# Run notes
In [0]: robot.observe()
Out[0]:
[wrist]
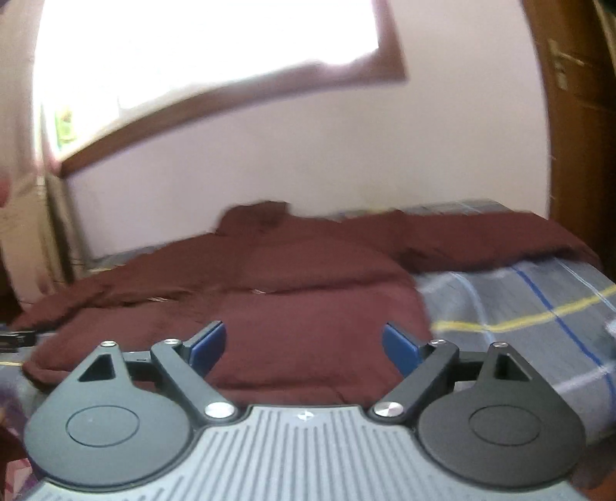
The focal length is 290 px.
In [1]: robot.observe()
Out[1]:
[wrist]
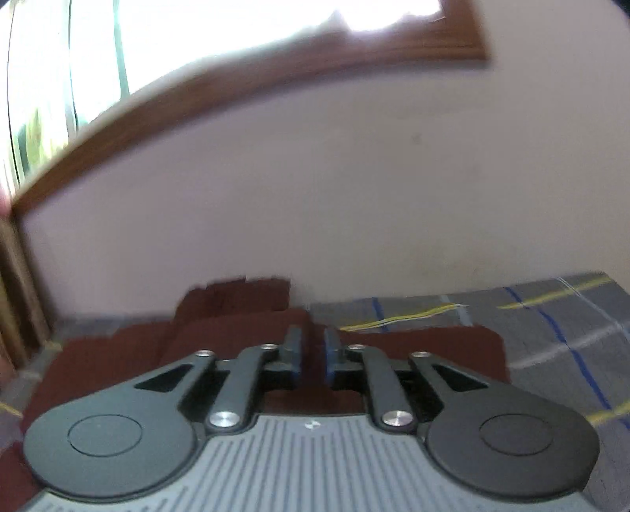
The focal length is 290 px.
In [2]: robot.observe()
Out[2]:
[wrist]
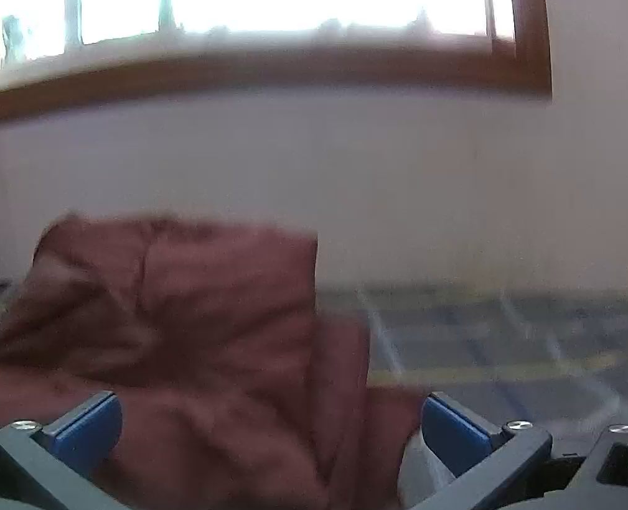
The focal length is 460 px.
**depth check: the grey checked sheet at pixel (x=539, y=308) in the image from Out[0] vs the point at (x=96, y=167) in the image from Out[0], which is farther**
the point at (x=96, y=167) in the image from Out[0]

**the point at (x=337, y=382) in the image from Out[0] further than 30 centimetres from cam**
no

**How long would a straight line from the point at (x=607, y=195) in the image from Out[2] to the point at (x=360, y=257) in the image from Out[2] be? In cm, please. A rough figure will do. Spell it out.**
forty-three centimetres

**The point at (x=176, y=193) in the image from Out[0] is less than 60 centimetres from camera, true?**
no

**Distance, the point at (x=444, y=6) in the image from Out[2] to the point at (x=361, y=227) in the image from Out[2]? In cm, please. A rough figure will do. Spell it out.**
thirty-nine centimetres

